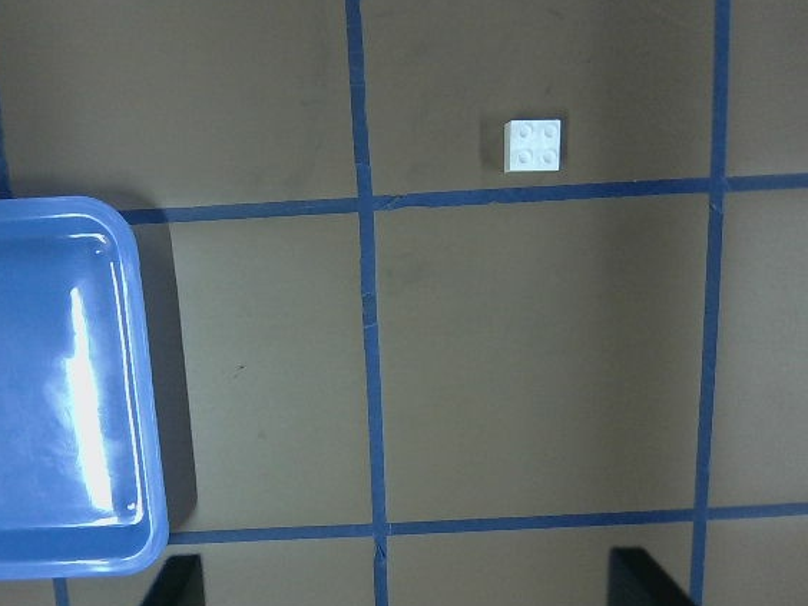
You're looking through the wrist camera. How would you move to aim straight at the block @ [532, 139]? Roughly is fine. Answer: The offset is 10 centimeters to the right and 15 centimeters up.
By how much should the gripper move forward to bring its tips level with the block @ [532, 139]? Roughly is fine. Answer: Looks like 28 centimeters.
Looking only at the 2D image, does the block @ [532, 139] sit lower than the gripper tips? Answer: No.
